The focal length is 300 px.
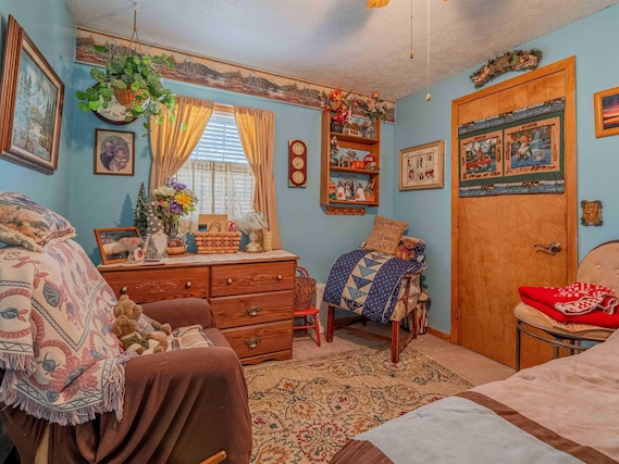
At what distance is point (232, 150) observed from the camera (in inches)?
119

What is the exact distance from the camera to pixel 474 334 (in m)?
2.80

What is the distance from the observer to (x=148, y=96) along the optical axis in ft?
6.75

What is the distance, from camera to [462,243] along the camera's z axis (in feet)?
9.64

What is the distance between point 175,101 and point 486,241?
2.93 metres

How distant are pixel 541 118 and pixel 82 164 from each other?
12.0 feet

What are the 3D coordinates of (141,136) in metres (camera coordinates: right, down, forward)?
(-1.42, -0.82, 2.65)

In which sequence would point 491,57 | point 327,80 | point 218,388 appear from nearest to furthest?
point 218,388 → point 491,57 → point 327,80

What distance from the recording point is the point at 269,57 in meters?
2.75

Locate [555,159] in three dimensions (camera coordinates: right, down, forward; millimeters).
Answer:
(1869, -553, 2253)

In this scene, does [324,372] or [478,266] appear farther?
[478,266]

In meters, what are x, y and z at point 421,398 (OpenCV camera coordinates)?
(0.76, 1.12, 2.03)

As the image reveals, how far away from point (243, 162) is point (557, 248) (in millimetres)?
2771

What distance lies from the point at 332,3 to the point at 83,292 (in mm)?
2193

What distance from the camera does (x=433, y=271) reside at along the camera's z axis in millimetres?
3234

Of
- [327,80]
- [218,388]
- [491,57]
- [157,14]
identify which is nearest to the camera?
[218,388]

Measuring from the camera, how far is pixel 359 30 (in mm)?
2307

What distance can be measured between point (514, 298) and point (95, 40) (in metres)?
4.00

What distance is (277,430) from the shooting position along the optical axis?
5.66 ft

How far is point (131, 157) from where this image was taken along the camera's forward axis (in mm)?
2632

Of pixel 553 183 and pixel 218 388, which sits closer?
pixel 218 388

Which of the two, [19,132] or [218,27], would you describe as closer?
[19,132]

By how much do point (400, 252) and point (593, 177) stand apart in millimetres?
1597
